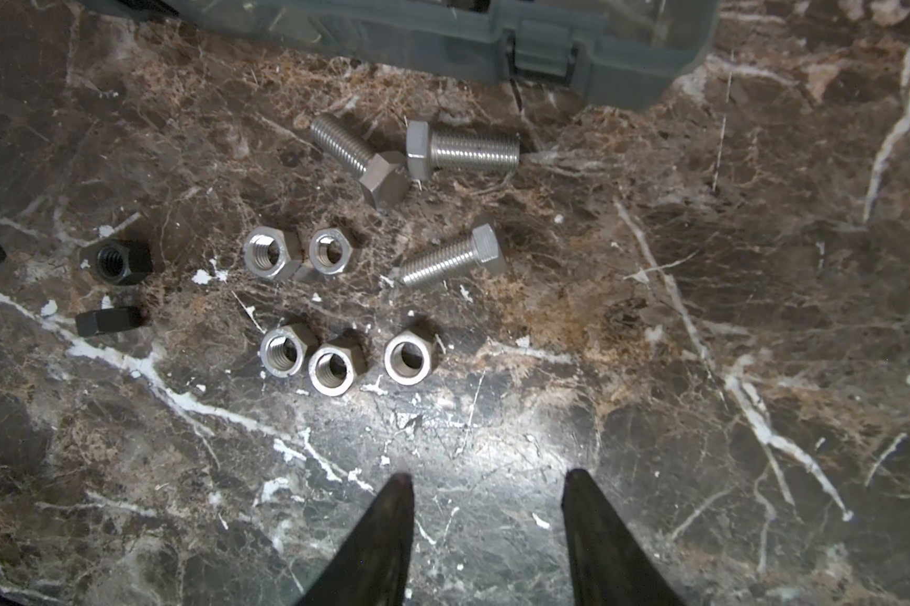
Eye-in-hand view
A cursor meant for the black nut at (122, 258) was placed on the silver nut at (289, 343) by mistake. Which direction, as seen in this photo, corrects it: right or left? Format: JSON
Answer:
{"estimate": "left"}
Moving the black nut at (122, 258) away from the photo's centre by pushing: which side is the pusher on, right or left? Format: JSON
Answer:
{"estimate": "right"}
